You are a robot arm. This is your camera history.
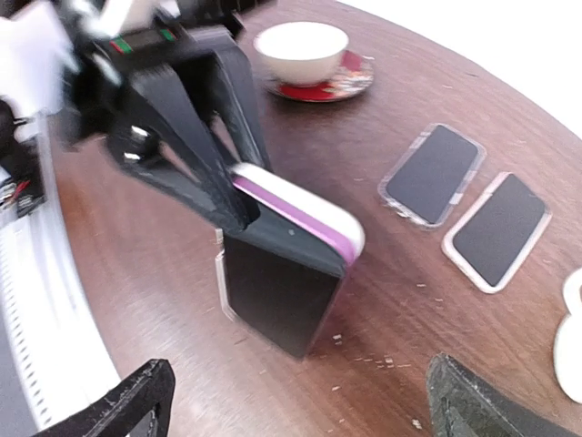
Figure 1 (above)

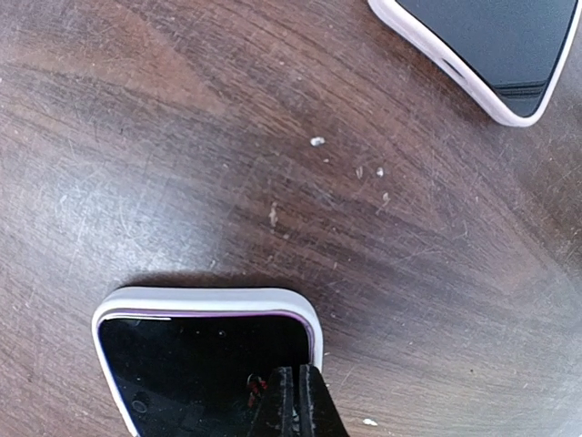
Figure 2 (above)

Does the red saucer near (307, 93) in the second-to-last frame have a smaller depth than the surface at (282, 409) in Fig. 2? No.
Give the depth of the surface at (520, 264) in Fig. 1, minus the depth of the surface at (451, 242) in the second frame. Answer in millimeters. 174 millimeters.
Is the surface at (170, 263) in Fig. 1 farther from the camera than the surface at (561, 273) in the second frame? Yes.
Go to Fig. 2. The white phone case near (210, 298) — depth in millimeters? Approx. 79 millimeters.
